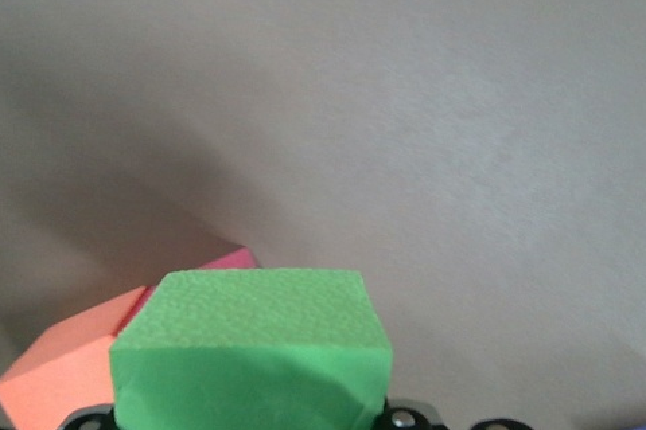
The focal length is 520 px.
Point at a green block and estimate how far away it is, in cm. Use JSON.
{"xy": [250, 372], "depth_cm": 10.7}
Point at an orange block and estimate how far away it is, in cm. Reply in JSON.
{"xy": [62, 375], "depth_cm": 23.1}
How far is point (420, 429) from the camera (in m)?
0.109
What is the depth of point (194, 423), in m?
0.109
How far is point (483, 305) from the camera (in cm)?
28.8
